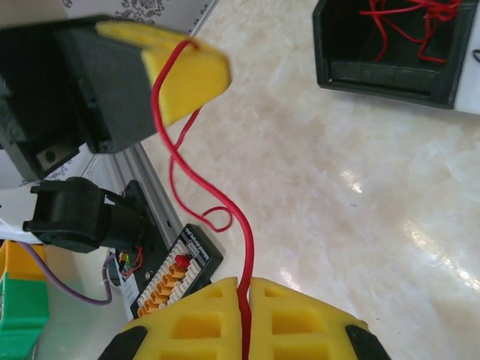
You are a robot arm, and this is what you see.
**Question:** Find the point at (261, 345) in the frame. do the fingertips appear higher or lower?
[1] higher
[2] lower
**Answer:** 1

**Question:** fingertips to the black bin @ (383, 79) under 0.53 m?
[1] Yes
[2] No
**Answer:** 1

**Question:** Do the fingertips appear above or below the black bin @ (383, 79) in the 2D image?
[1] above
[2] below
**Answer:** 2

